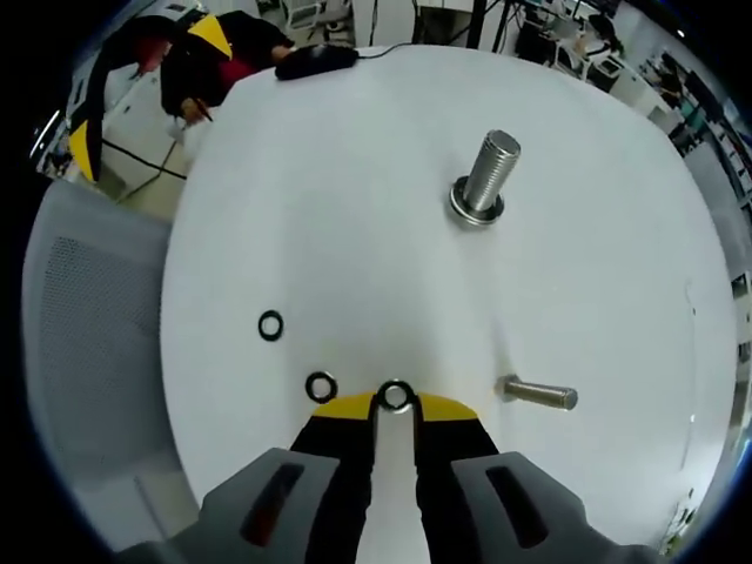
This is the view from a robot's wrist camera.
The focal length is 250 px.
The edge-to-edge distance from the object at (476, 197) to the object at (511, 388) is 0.09 metres.
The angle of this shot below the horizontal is 73 degrees.
